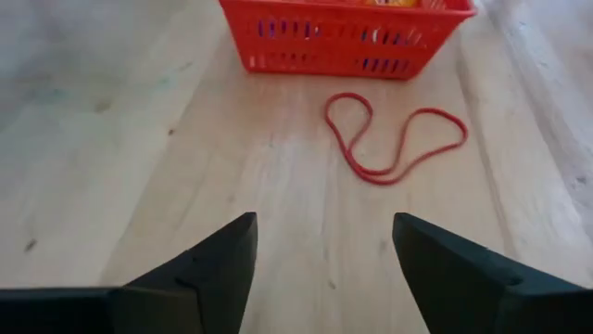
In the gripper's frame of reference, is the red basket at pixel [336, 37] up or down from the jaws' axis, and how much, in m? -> 0.069 metres up
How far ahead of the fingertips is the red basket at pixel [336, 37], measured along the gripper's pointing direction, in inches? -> approximately 4.2 inches
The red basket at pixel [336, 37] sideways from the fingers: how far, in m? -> 0.013 metres to the right
